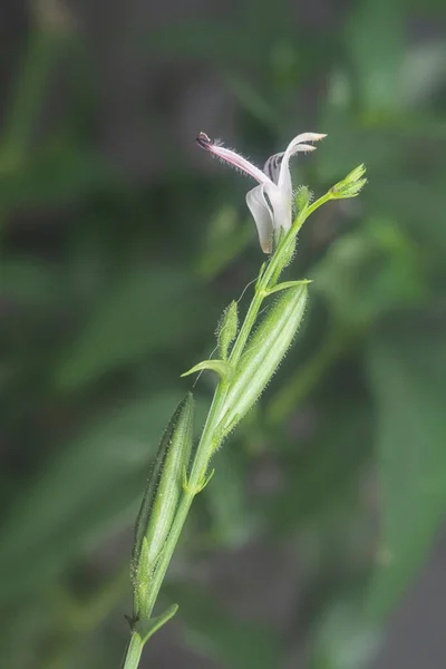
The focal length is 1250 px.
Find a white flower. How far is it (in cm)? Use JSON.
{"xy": [270, 184], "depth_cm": 12.6}
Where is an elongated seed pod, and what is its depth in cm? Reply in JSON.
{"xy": [164, 484], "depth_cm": 11.9}
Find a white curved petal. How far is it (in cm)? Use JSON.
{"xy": [261, 216], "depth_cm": 12.7}
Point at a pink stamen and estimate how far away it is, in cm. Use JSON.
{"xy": [232, 158], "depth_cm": 12.6}
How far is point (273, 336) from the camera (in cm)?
12.2
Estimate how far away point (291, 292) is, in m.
0.12
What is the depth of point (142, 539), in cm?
11.9
